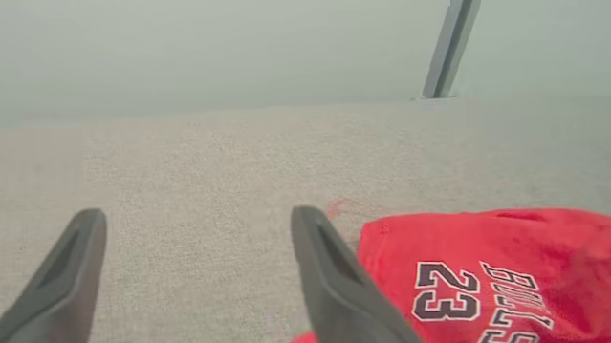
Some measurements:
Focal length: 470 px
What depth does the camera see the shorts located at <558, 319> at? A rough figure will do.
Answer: about 25 cm
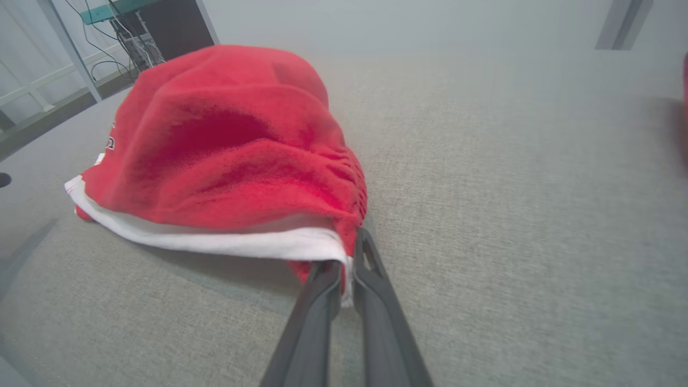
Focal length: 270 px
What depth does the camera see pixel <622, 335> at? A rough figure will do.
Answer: about 10 cm
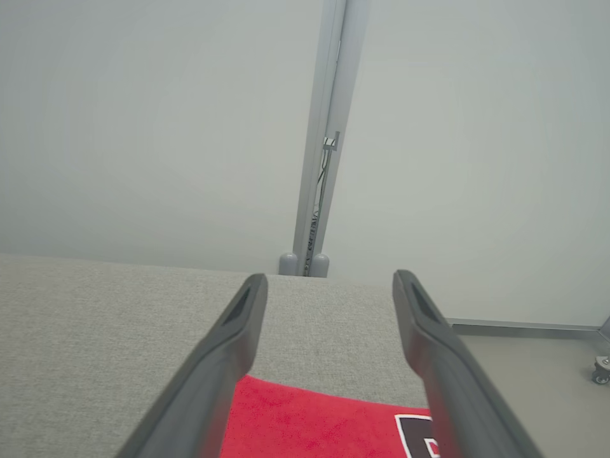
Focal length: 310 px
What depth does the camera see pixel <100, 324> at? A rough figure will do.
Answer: about 27 cm
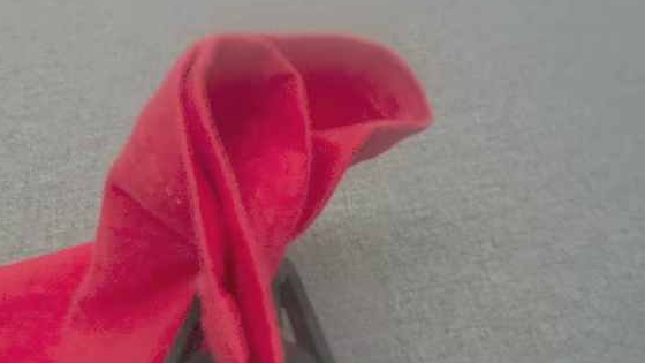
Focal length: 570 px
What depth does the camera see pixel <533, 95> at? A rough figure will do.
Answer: about 23 cm
